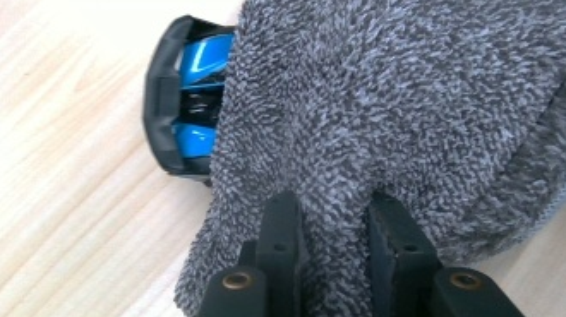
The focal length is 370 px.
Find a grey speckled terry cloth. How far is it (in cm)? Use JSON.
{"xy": [443, 100], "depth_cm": 9.5}
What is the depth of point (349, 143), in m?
0.097
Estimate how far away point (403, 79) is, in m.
0.096
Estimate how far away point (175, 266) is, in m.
0.161
